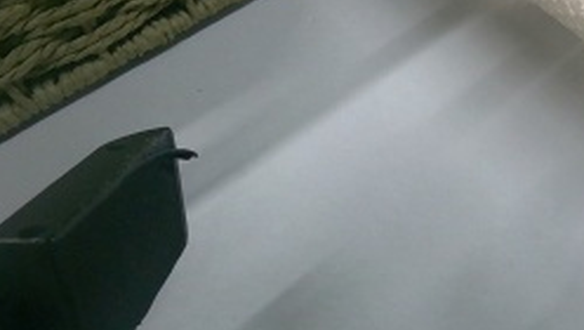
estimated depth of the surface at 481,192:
13 cm
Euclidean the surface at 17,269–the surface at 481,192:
10 cm
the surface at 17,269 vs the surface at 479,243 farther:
The surface at 479,243
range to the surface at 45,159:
15 cm
